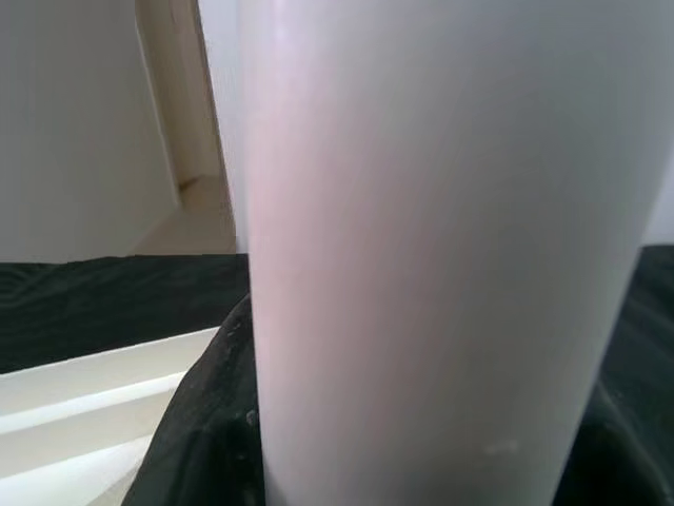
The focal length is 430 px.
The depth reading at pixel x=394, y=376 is 5.6 centimeters.
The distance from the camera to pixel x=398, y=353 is 5.5 centimeters.
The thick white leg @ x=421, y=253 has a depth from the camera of 5.1 centimeters.
